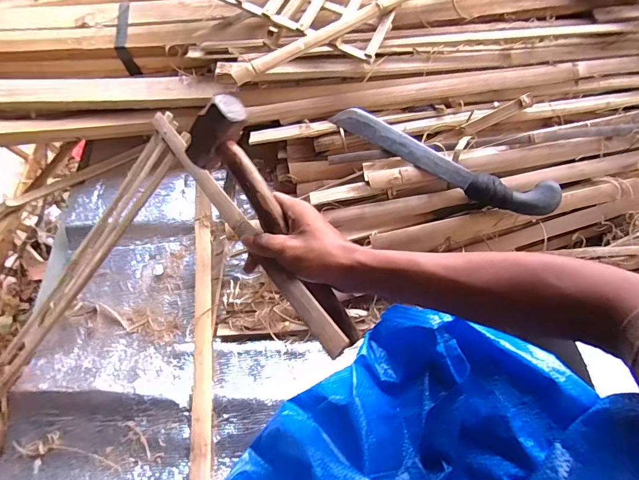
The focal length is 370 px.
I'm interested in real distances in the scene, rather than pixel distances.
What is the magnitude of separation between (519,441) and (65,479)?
2.025 ft

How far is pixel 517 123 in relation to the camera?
0.618 metres

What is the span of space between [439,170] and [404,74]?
7.76 inches

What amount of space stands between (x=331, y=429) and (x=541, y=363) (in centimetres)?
23.6

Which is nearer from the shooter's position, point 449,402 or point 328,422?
point 449,402

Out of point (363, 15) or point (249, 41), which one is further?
point (249, 41)

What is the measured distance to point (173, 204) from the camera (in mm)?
765

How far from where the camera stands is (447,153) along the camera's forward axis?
2.015ft

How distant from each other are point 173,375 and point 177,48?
0.581m

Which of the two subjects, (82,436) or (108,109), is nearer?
(82,436)

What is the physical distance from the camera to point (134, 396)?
603mm

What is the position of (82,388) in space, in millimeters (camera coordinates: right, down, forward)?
(-358, 228, 614)

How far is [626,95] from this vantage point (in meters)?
0.593

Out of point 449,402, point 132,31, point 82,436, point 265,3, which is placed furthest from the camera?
point 132,31

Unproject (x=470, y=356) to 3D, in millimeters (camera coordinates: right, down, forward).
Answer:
(166, 127, 391)

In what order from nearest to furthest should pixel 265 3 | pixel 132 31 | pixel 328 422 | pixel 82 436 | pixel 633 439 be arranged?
pixel 633 439 → pixel 328 422 → pixel 82 436 → pixel 265 3 → pixel 132 31

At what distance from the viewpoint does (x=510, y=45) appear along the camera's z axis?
0.644m

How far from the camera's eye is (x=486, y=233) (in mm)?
588

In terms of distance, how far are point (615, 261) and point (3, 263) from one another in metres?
1.627

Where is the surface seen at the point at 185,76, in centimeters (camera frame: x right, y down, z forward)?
(-24.4, -30.5, 73.4)

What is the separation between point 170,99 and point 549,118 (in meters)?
0.686

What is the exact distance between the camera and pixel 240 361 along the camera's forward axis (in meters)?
0.621

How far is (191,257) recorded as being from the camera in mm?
716
